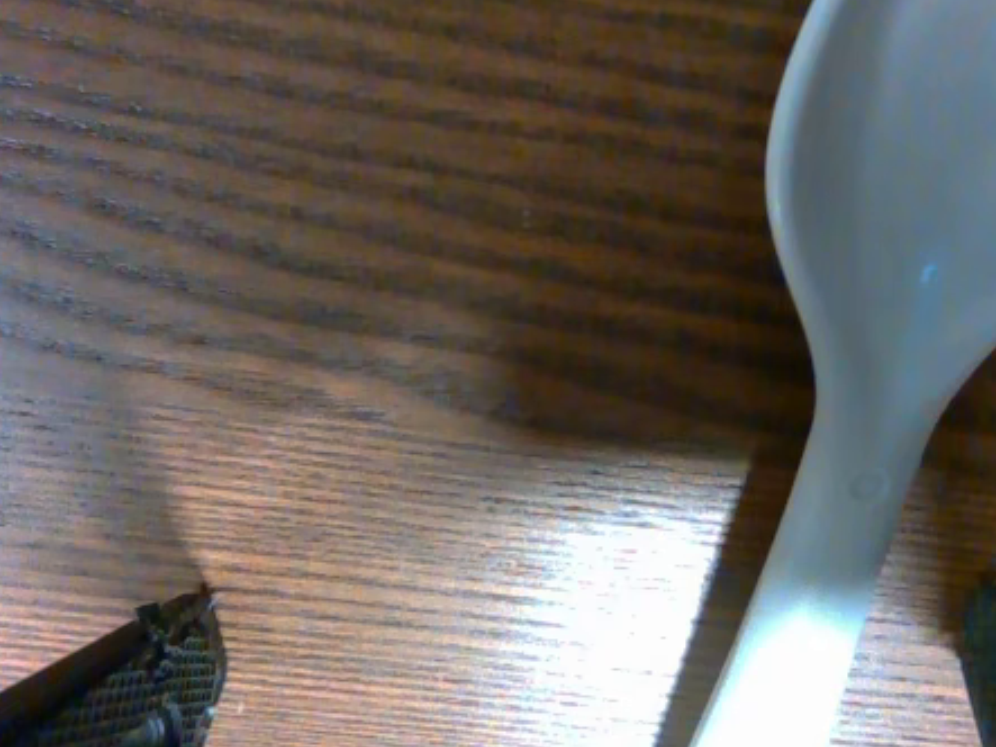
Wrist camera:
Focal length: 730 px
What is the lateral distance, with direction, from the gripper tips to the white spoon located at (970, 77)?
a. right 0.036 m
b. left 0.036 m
a
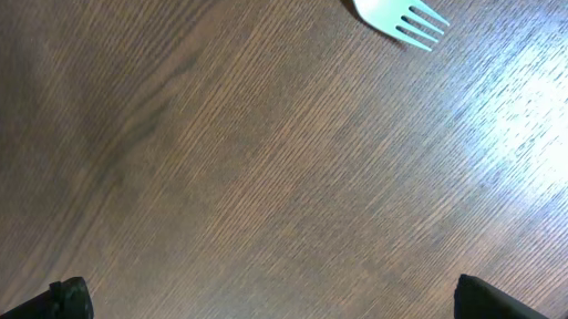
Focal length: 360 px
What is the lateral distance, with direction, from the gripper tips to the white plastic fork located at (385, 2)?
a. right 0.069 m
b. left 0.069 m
a
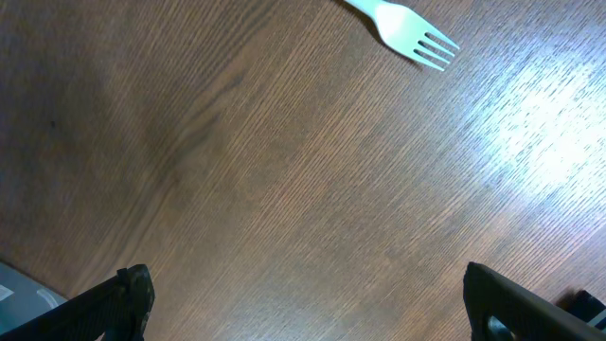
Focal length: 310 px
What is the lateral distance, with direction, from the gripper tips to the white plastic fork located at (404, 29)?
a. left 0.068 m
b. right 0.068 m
b
